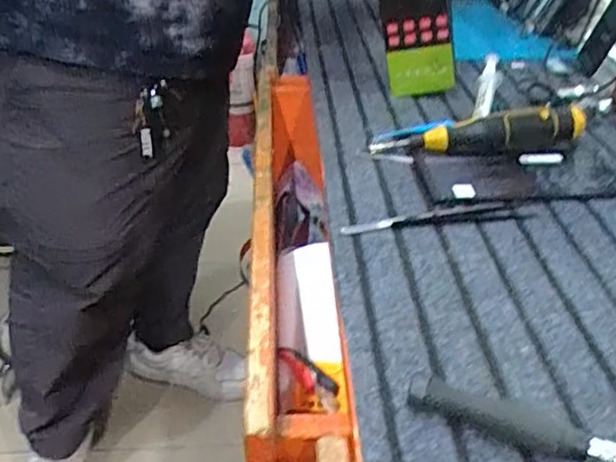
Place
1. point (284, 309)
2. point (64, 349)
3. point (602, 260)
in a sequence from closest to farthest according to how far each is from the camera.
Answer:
point (602, 260) → point (284, 309) → point (64, 349)

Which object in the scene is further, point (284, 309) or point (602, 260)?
point (284, 309)

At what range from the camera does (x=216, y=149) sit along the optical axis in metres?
1.06

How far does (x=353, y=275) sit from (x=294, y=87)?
47.3cm

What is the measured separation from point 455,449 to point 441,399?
3.1cm

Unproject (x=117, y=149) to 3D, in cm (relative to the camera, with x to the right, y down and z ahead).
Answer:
(-25.9, -11.0, 82.4)

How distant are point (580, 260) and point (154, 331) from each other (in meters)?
0.95

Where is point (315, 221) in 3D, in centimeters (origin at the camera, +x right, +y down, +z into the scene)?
(1.0, -1.2, 72.8)

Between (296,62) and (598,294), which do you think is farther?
(296,62)

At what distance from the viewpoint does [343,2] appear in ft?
4.01

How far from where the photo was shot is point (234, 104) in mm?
2315

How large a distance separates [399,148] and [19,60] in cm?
49.3

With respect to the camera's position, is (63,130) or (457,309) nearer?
(457,309)

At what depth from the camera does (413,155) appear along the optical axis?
2.045 feet

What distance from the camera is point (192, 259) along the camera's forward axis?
1.21 m

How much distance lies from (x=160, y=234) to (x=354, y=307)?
2.113 ft

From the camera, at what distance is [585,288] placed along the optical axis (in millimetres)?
455

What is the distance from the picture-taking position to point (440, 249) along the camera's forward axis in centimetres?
49.2

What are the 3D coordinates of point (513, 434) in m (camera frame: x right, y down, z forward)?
(0.115, 0.114, 0.340)

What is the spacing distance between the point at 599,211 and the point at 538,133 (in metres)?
0.12

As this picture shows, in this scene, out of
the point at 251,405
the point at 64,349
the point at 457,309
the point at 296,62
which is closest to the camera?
the point at 251,405

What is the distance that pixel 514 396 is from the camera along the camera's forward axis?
0.37m

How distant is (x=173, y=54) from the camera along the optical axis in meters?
0.80
